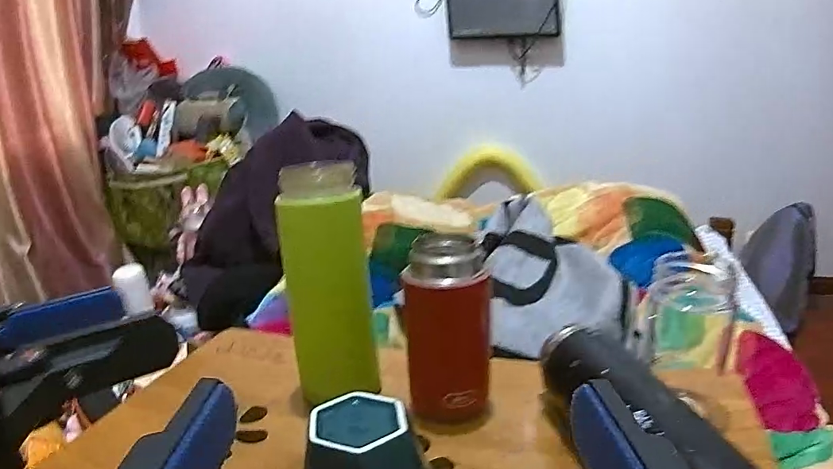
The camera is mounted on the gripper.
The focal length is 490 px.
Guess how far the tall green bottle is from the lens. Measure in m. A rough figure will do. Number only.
0.32

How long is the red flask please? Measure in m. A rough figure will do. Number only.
0.13

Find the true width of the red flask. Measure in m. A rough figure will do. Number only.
0.06

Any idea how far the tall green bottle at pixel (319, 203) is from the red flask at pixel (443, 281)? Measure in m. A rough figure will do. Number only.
0.10

